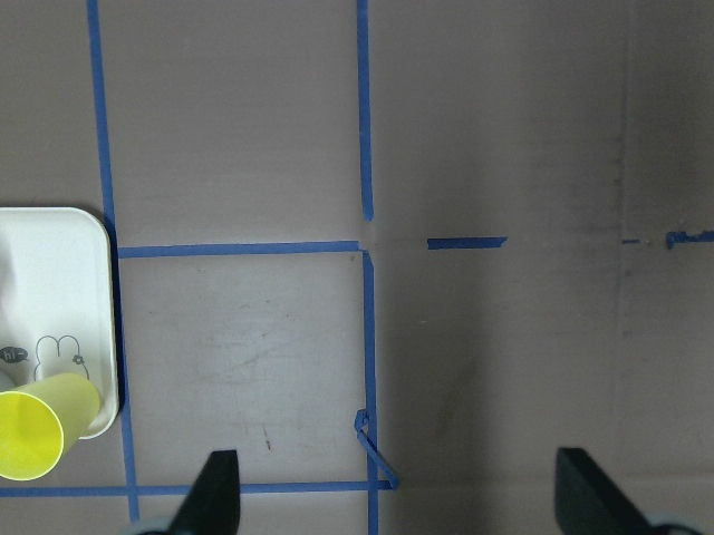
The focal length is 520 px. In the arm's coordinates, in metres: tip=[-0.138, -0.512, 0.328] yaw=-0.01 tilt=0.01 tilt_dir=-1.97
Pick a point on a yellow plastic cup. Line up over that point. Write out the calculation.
Yellow plastic cup: at (48, 434)
Spot straight below the gripper: (375, 288)
Gap right in the picture ≈ -0.301 m
Gap up in the picture ≈ -0.128 m
Picture right, in the arm's axes = (cos(yaw), sin(yaw)) = (cos(-0.01), sin(-0.01)) = (1.000, -0.010)
Picture up, in the arm's axes = (-sin(yaw), cos(yaw)) = (0.010, 1.000)
Move = gap right · picture right + gap up · picture up = -0.301 · (1.000, -0.010) + (-0.128) · (0.010, 1.000) = (-0.302, -0.125) m
New position = tip + move = (-0.138, -0.512) + (-0.302, -0.125) = (-0.440, -0.637) m
Length of the move = √((-0.302)² + (-0.125)²) = 0.327 m
Lined up before moving (within 0.02 m)? 0.327 ≥ 0.02, so no
